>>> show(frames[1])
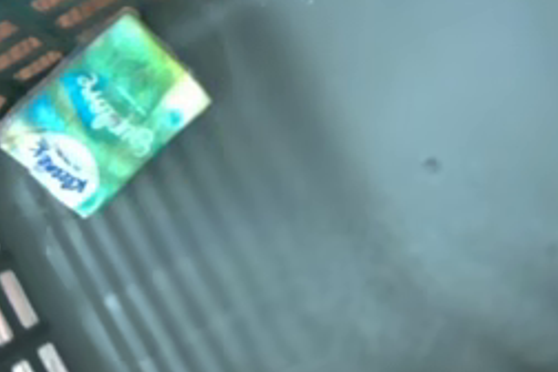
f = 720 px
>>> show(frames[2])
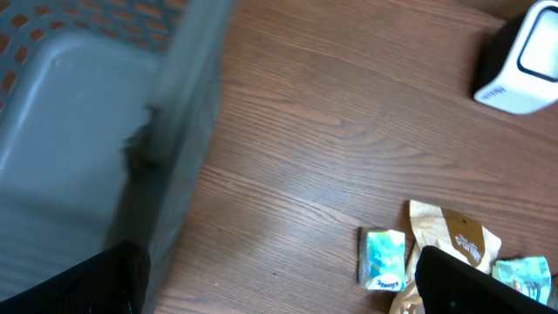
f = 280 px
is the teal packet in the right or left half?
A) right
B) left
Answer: A
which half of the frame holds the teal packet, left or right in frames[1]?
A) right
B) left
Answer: B
